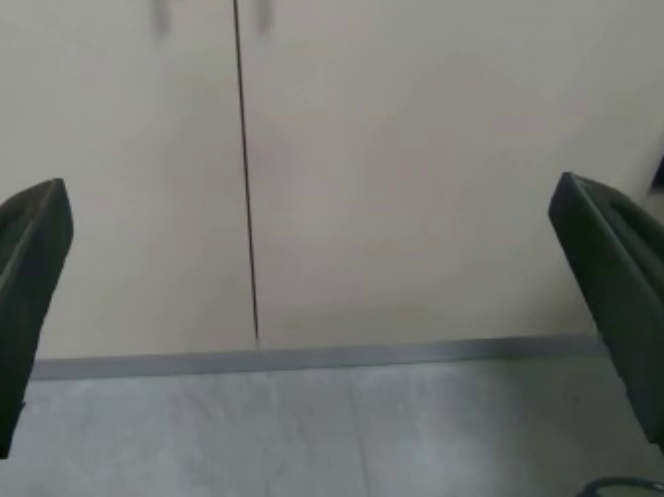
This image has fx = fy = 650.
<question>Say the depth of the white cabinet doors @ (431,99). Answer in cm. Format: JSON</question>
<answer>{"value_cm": 58}</answer>
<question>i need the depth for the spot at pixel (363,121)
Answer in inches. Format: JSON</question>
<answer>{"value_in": 23}</answer>
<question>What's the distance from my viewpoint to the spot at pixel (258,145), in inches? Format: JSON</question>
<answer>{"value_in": 23}</answer>
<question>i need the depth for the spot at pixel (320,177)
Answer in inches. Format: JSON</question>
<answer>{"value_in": 24}</answer>
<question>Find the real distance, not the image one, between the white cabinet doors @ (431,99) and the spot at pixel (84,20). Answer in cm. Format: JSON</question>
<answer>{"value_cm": 30}</answer>
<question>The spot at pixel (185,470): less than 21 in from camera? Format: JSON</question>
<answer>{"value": false}</answer>
